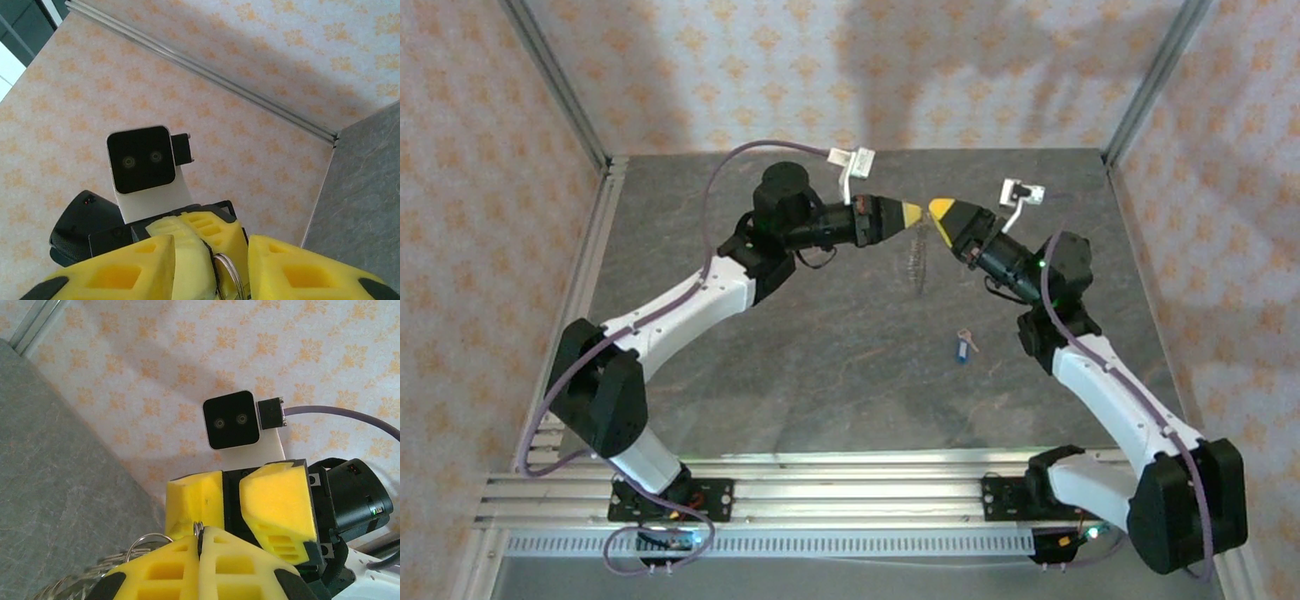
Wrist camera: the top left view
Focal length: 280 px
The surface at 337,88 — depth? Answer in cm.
approximately 69.3 cm

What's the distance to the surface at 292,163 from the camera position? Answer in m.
approximately 0.873 m

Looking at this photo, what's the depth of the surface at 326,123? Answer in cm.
approximately 86.4 cm

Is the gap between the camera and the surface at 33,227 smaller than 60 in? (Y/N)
Y

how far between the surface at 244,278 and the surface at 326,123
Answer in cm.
approximately 85.2 cm

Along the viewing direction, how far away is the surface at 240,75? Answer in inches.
approximately 33.3 in

